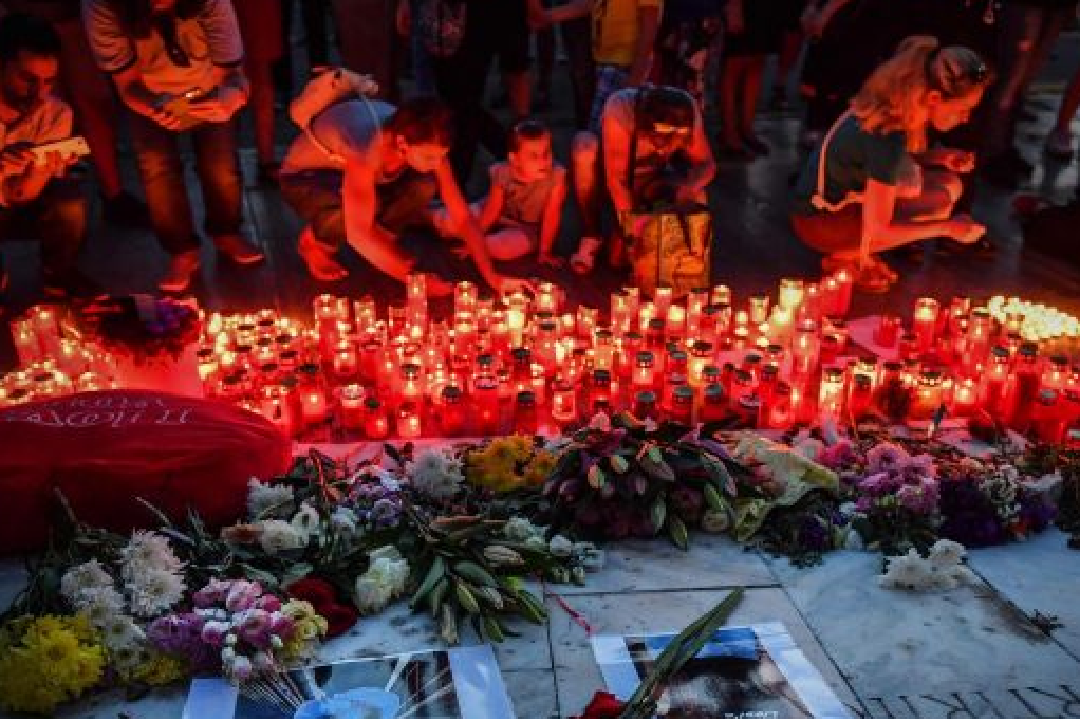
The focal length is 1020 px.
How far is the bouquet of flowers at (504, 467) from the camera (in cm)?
312.4
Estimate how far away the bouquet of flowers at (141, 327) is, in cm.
343.8
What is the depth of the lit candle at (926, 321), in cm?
435.0
